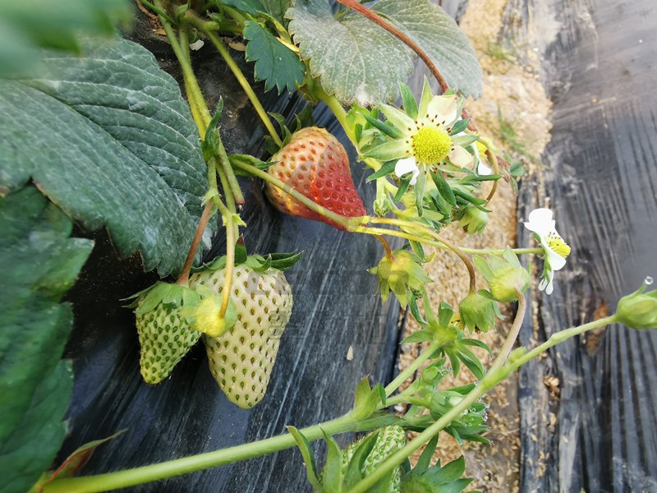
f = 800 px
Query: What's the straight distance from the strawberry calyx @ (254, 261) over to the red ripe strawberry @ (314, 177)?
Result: Straight-line distance, the strawberry calyx @ (254, 261) to the red ripe strawberry @ (314, 177): 43mm.
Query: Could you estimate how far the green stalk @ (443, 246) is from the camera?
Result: From where the picture was taken, the green stalk @ (443, 246) is about 225mm away.
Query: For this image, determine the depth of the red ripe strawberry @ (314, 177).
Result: From the look of it, the red ripe strawberry @ (314, 177) is 256mm from the camera.
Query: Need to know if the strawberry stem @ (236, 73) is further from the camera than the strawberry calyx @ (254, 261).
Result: Yes.
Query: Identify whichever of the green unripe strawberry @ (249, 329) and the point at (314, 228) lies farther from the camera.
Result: Checking the green unripe strawberry @ (249, 329) against the point at (314, 228), the farther from the camera turns out to be the point at (314, 228).
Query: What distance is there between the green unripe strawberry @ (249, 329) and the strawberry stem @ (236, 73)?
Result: The direct distance between the green unripe strawberry @ (249, 329) and the strawberry stem @ (236, 73) works out to 92mm.
